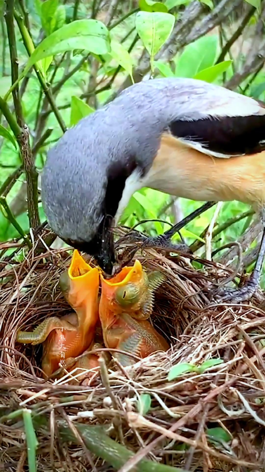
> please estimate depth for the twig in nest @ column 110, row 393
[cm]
37.5 centimeters
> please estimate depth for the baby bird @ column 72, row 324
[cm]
54.3 centimeters
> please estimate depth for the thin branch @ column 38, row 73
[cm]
49.7 centimeters
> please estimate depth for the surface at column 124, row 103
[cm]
51.8 centimeters
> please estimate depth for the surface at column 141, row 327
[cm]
53.1 centimeters
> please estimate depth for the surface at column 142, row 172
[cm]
52.0 centimeters
